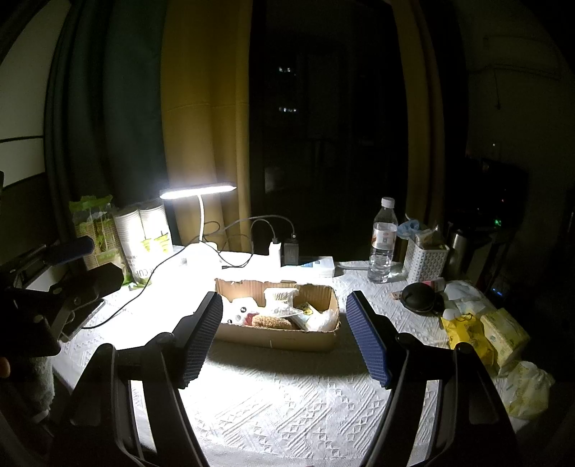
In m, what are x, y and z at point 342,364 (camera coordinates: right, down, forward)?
(0.102, 0.230, 0.334)

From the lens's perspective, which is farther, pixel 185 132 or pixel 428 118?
pixel 428 118

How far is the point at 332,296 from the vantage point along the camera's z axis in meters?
0.434

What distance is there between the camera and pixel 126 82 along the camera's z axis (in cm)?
45.5

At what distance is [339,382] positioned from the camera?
301 millimetres

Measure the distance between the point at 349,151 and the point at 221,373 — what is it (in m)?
0.897

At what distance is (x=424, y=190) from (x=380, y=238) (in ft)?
2.137

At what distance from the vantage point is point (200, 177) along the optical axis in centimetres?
65.5

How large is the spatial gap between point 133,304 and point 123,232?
0.597ft

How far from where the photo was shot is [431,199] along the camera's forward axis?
943mm

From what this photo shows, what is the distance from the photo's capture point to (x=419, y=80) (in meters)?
0.712

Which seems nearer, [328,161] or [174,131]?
[174,131]

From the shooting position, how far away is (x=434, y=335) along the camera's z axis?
0.355 metres

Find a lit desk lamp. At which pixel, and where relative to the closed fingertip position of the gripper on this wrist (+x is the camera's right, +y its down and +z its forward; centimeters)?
(197,189), offset (-16.9, -12.4, 27.1)

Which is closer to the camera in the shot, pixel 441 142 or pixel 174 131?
pixel 174 131

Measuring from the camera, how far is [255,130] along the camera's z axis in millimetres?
742

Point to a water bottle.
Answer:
(382,240)

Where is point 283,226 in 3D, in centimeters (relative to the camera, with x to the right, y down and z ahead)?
(-0.3, -2.9, 85.3)

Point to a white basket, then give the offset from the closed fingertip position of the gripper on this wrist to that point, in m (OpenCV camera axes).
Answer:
(425, 262), offset (0.361, 0.035, 0.353)

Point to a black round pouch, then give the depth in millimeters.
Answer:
(418, 296), 422 millimeters

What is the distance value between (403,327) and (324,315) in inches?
7.94

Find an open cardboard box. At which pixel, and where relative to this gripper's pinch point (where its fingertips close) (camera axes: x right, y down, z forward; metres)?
(276, 339), offset (-0.015, 0.144, 0.223)
